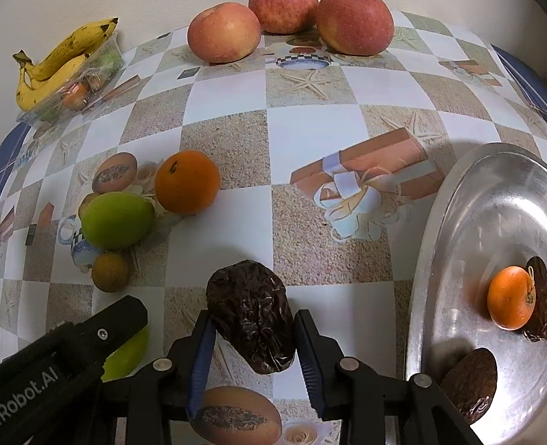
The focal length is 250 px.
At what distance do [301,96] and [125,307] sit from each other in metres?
0.18

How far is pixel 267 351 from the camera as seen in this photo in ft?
0.32

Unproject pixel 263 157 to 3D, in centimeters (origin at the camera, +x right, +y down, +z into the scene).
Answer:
(-0.6, -4.2, 16.0)

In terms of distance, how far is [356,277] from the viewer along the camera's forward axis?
12.8 centimetres

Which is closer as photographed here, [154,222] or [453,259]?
[453,259]

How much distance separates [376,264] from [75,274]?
8.43 inches

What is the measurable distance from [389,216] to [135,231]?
15.0cm

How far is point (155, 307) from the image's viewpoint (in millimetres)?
135

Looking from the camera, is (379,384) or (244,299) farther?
(244,299)

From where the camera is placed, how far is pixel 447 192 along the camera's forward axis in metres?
0.10

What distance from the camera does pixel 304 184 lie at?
150 mm

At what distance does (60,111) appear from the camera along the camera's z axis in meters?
0.25

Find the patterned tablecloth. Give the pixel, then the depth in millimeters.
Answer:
(295, 142), 159 millimeters

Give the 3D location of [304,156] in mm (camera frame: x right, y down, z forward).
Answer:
(20, -42, 156)

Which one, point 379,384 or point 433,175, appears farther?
point 433,175

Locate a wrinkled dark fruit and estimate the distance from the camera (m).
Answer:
(251, 320), 0.098 m

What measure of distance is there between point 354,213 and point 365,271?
3.3 cm

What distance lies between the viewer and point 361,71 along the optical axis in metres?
0.18

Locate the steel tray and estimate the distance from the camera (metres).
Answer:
(443, 233), 0.105 metres

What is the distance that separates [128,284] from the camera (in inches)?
5.62
